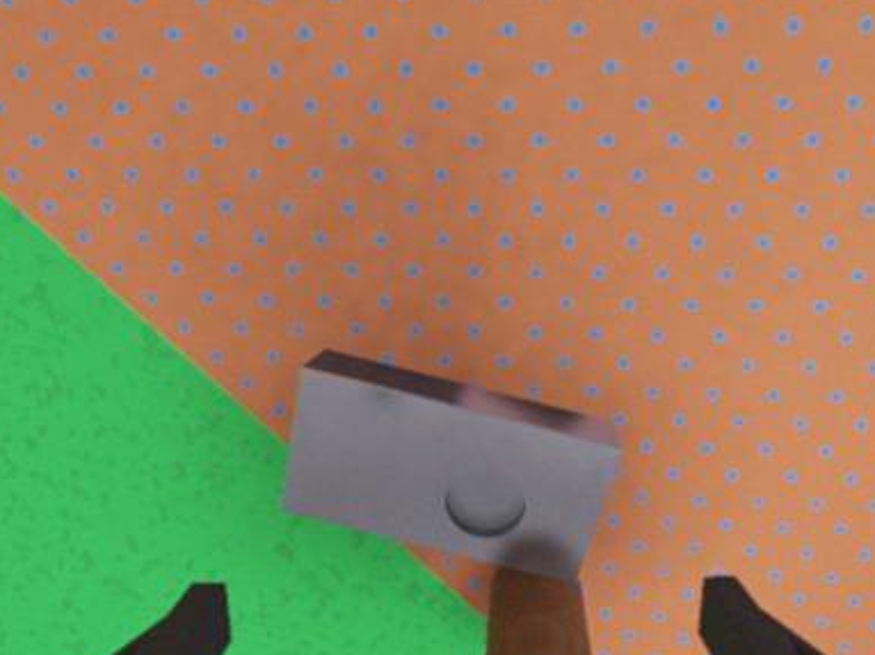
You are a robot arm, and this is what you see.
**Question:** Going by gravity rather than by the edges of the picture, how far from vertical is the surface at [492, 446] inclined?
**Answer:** about 90°

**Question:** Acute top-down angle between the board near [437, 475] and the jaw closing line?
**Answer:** about 13°

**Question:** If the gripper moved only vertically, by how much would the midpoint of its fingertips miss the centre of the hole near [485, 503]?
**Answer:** about 1.3cm

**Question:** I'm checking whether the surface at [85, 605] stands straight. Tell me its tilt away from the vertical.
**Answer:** about 90°

